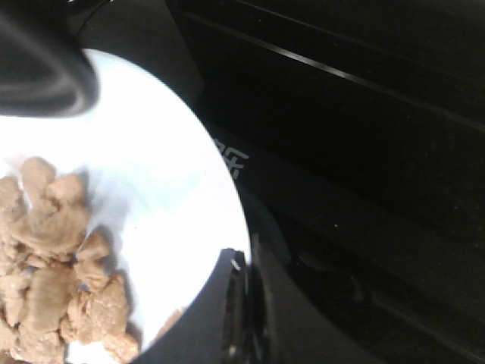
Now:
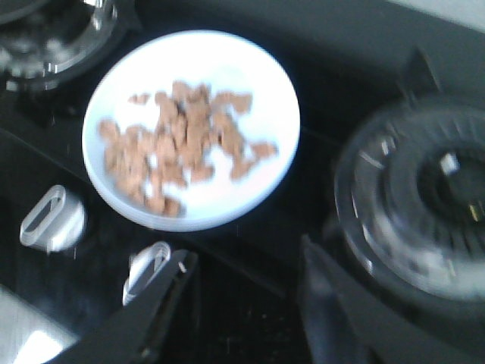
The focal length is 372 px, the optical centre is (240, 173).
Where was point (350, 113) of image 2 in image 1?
out of view
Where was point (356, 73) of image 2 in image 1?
out of view
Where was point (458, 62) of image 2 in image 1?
out of view
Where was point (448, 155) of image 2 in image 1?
out of view
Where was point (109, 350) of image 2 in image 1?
on the gripper
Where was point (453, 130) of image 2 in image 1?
out of view
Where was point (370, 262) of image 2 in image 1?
out of view
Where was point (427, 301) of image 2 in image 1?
out of view
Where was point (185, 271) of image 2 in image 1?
on the gripper
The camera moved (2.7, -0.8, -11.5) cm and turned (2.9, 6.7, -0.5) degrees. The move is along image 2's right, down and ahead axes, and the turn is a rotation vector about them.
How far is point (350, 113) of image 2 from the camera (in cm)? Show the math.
Same point in image 1: out of view, so can't triangulate
Estimated depth ~ 32.3 cm
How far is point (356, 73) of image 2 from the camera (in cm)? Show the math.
Same point in image 1: out of view, so can't triangulate
Estimated depth ~ 33.4 cm
